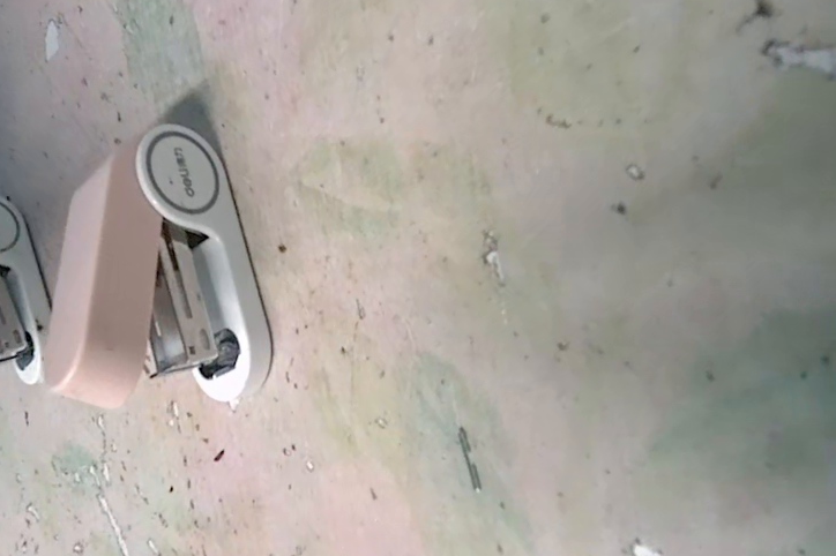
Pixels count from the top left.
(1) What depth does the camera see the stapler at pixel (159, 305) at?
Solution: It's 193 millimeters away.
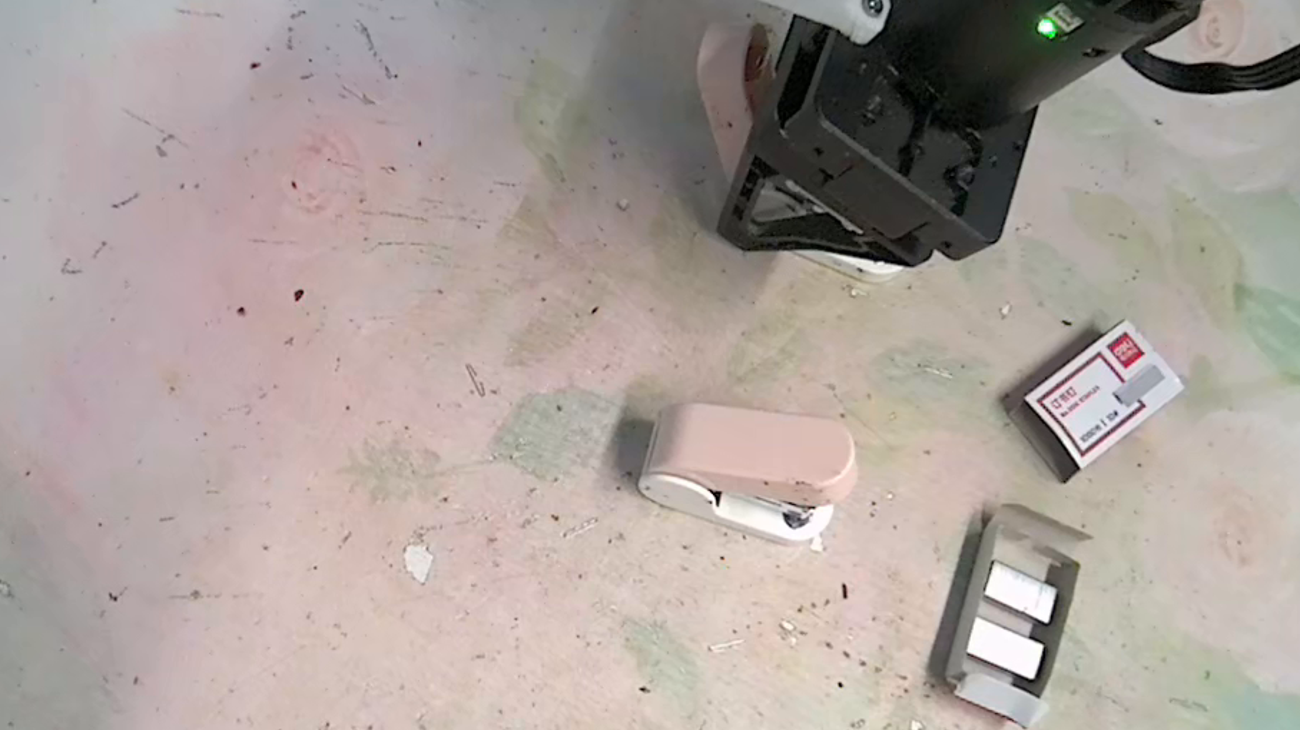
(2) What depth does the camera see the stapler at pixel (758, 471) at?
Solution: It's 293 millimeters away.
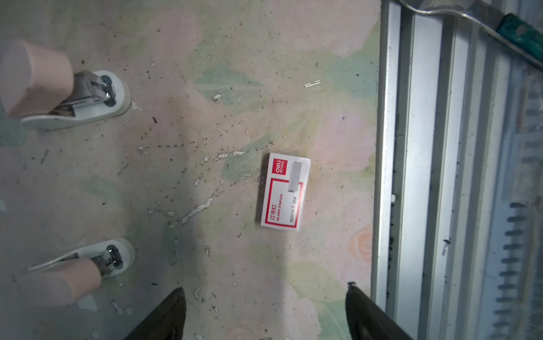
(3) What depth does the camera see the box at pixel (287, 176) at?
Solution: It's 138 millimeters away.
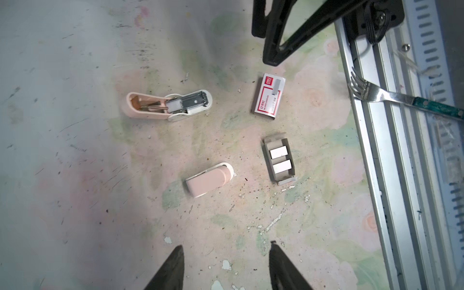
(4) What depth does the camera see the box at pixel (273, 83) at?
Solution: It's 221 millimeters away.
